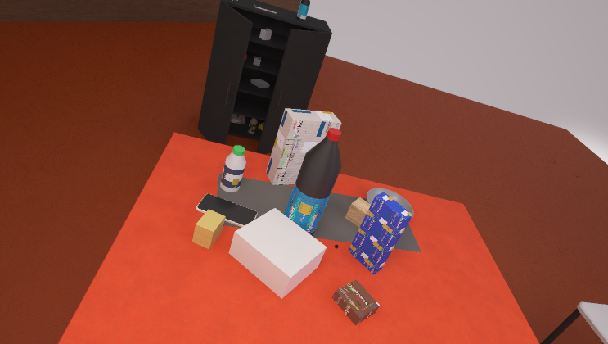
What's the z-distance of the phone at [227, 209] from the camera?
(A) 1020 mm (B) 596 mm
(A)
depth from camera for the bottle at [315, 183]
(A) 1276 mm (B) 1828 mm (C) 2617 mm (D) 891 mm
(D)
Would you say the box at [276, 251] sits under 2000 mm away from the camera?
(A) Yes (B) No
(A)
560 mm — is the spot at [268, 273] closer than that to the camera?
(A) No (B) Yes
(A)
